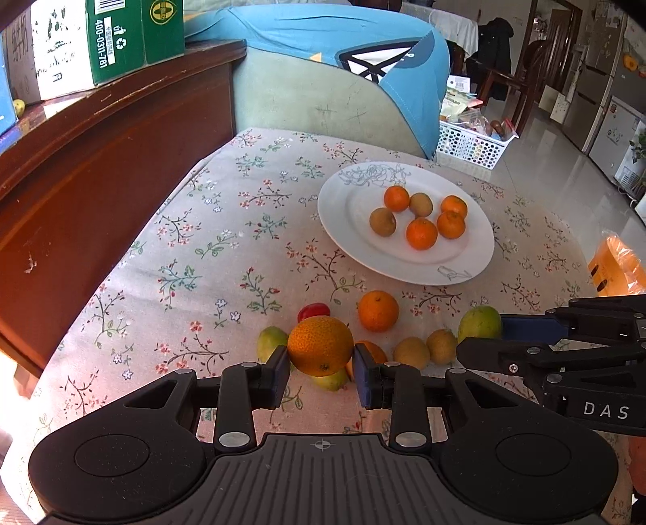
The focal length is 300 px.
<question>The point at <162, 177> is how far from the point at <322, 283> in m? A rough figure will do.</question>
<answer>0.23 m</answer>
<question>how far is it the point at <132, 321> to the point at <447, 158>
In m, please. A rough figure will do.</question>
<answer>1.35 m</answer>
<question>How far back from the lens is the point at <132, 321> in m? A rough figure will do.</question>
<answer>0.22 m</answer>
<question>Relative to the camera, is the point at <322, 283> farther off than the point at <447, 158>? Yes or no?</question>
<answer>no</answer>
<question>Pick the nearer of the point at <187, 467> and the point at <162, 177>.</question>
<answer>the point at <187, 467></answer>
